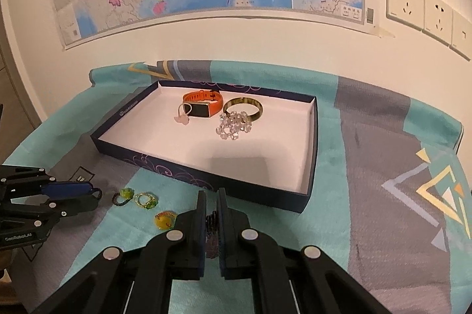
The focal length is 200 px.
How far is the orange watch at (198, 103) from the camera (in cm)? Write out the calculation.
Actual size ≈ 6.3 cm
Opposite edges: (182, 103), (222, 103)
Apparent size = 222 - 182 = 40 px
Depth = focal length · actual size / apparent size = 200 · 6.3 / 40 = 31.5 cm
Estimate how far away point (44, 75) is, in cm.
77.6
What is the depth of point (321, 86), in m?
0.319
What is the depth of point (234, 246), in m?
0.075
